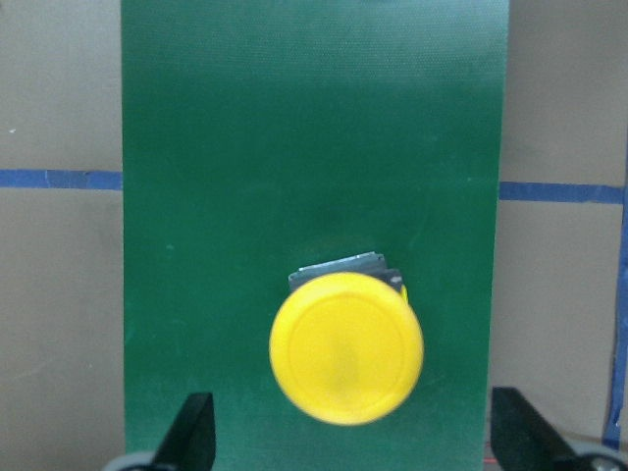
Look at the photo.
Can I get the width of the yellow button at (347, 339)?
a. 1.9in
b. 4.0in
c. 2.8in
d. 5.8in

a

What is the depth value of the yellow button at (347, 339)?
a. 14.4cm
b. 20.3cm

a

